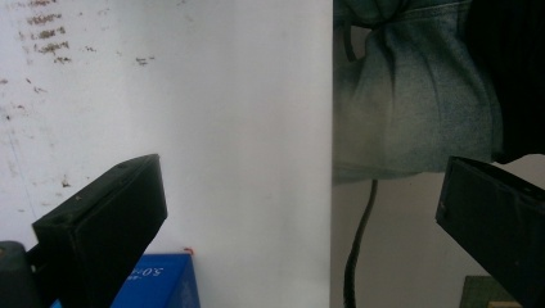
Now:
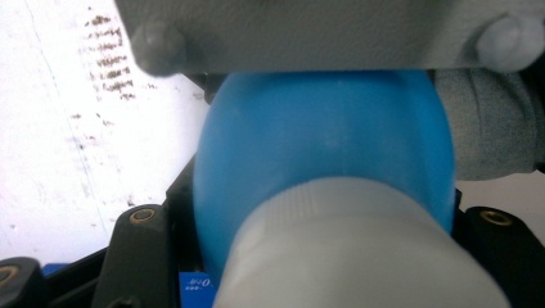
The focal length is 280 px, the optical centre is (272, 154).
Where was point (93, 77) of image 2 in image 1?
[22, 37]
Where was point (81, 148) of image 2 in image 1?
[8, 118]
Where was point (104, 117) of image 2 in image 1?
[35, 83]
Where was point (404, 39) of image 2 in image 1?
out of view
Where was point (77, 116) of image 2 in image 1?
[4, 81]
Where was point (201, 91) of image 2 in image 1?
[145, 56]
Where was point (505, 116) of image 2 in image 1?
[462, 102]
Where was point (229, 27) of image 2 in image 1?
moved
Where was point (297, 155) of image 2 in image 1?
out of view
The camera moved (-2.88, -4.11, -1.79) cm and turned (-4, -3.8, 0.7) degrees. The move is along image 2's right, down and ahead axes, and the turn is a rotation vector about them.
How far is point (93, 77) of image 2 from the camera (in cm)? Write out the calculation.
Same point in image 1: (22, 37)
Lens distortion: small
Corrected for the turn = (22, 37) rotated by (4, 3.8, -0.7) degrees = (45, 24)
Shift in y = 24 − 77 = -53 px
Pixels from centre = 24 − 154 = -130 px
Depth = (focal length × move down − pixels from centre × move ahead) / shift = (280 × (-4.11) − (-130) × (-1.79)) / (-53) = (-1150.8 − 232.7) / (-53) = -1383.5 / (-53) = 26.1 cm
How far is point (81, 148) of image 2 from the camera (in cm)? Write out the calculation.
Same point in image 1: (8, 118)
Lens distortion: small
Corrected for the turn = (8, 118) rotated by (4, 3.8, -0.7) degrees = (38, 104)
Shift in y = 104 − 148 = -44 px
Pixels from centre = 104 − 154 = -50 px
Depth = (focal length × move down − pixels from centre × move ahead) / shift = (280 × (-4.11) − (-50) × (-1.79)) / (-44) = (-1150.8 − 89.5) / (-44) = -1240.3 / (-44) = 28.2 cm
